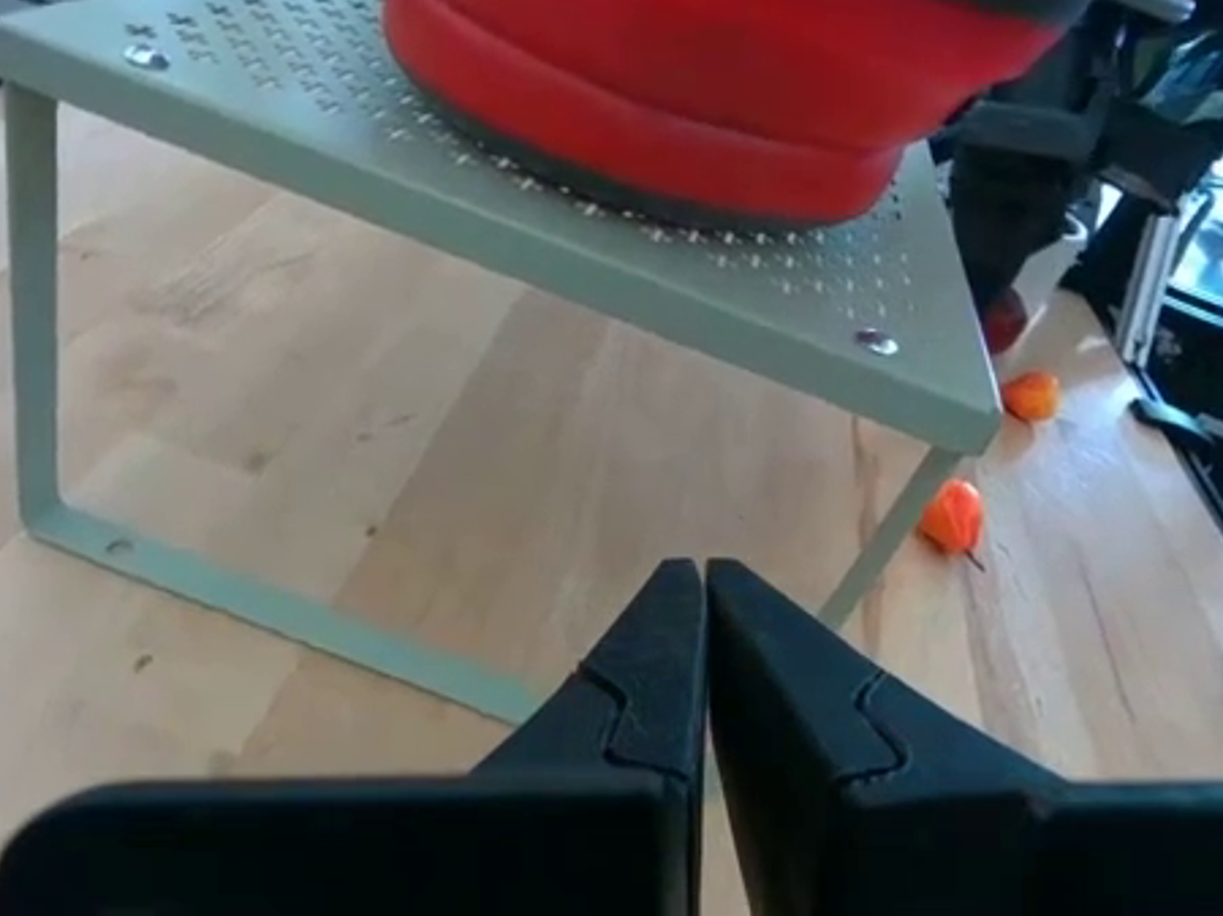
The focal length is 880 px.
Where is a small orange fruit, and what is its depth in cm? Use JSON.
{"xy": [949, 525], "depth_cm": 39.5}
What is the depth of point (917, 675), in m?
0.339
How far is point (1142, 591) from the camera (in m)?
0.432
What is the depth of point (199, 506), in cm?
29.5
